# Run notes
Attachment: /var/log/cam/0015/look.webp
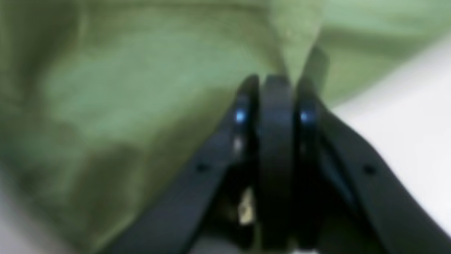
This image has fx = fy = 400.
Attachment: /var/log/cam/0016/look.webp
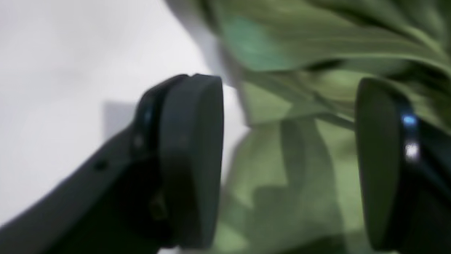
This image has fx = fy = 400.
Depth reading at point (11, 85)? 0.181 m
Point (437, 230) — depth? 0.072 m
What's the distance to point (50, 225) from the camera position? 0.068 m
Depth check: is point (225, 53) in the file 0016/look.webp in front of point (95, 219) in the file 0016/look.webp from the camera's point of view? no
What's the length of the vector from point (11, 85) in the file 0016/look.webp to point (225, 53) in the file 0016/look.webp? 0.089 m
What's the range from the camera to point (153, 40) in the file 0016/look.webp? 0.184 m
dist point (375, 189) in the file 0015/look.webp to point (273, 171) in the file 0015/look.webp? 0.026 m
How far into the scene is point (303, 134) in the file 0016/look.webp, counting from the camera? 0.169 m
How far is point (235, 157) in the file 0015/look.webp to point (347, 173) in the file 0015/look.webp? 0.025 m
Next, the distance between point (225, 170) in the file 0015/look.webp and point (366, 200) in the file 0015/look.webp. 0.029 m
